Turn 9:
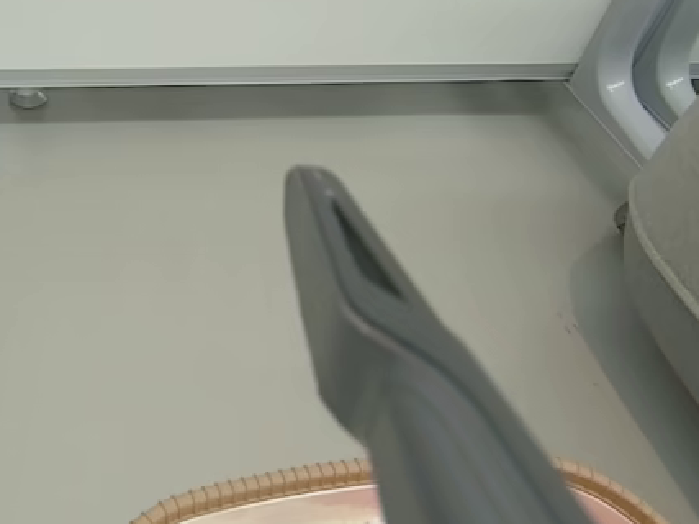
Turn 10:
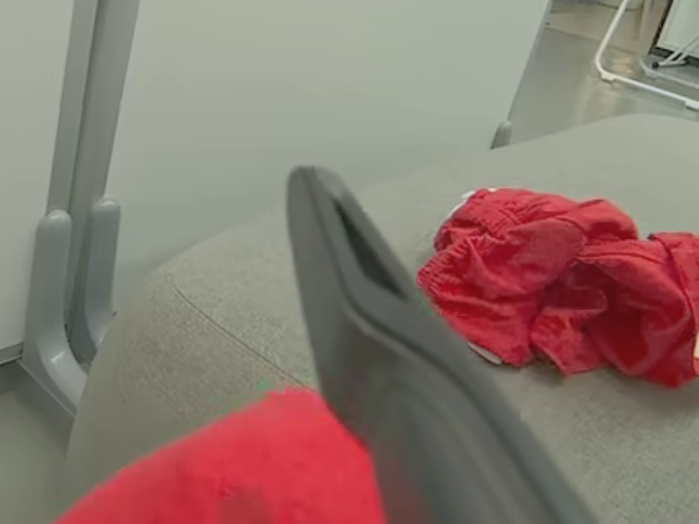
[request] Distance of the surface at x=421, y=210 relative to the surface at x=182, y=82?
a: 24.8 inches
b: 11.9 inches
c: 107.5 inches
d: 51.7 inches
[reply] b
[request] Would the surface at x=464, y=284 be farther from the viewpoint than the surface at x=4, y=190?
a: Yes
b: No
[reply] b
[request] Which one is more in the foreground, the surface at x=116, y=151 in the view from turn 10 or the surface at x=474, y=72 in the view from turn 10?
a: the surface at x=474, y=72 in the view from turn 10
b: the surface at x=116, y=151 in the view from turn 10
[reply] b
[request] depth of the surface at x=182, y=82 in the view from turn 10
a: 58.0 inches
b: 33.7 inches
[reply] b
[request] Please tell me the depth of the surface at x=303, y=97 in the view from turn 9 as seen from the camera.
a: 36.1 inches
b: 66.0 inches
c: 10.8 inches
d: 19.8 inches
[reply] a
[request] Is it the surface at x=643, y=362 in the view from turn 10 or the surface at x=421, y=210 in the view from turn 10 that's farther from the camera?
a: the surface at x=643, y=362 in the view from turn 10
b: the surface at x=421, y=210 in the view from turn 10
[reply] b
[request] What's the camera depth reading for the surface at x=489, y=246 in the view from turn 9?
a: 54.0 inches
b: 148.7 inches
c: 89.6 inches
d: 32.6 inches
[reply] d
